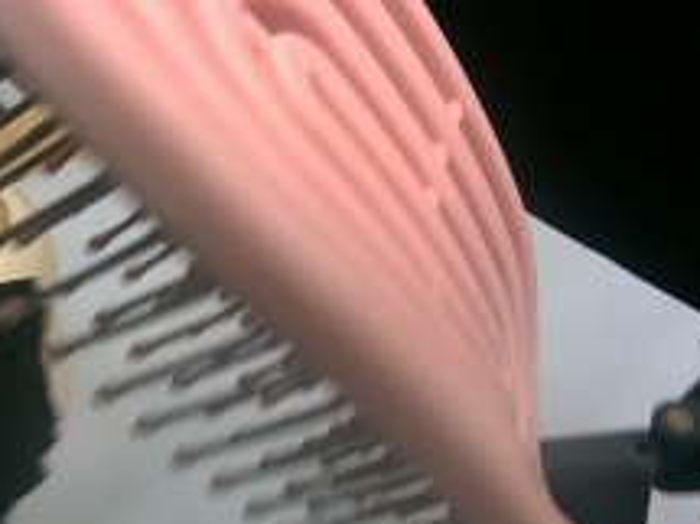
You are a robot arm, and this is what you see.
> what's the real distance point 112,353 to point 112,307
1.1 inches
> Which one's nearer, point 685,327 or point 112,353?
point 112,353
> Order point 112,307 and point 213,463 by distance to the camera: which is closest?
point 213,463
> Along the viewing direction, how far away is point 73,327?
12.8 inches
> the depth at point 594,353?
15.4 inches
